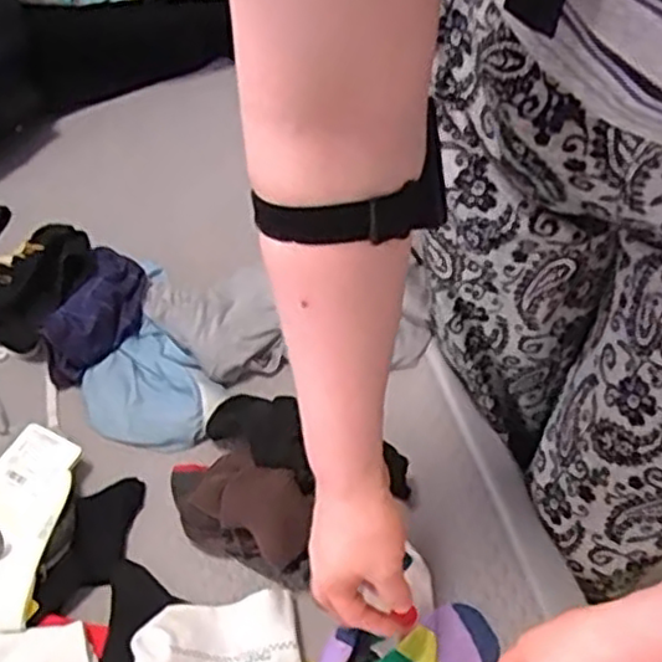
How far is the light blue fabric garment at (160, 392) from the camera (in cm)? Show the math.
Edges: (106, 356), (195, 445)
True span ≈ 12.7 cm
Span in pixels = sqrt((195 - 106)^2 + (445 - 356)^2) = 126 px
Focal length ≈ 790 px
Depth = focal length * true span / span in pixels = 790 * 12.7 / 126 = 79.6 cm
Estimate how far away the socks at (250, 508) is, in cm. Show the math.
Edges: (173, 499), (314, 499)
True span ≈ 12.4 cm
Span in pixels = 314 - 173 = 141 px
Depth = focal length * true span / span in pixels = 790 * 12.4 / 141 = 69.5 cm
